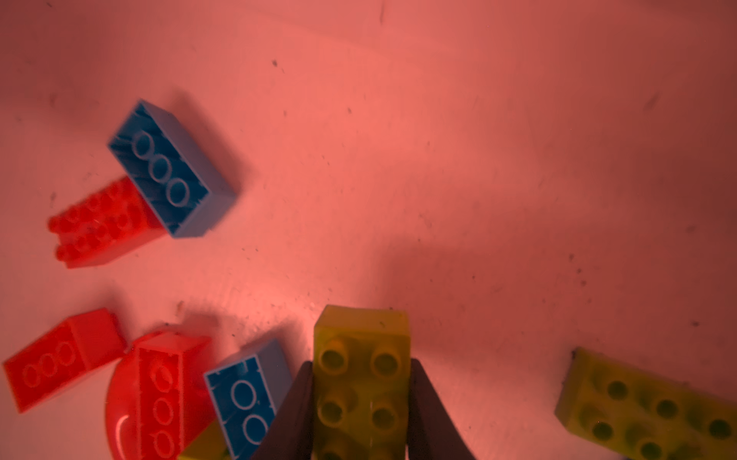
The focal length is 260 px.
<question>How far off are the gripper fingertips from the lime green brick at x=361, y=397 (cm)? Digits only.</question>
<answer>1.5</answer>
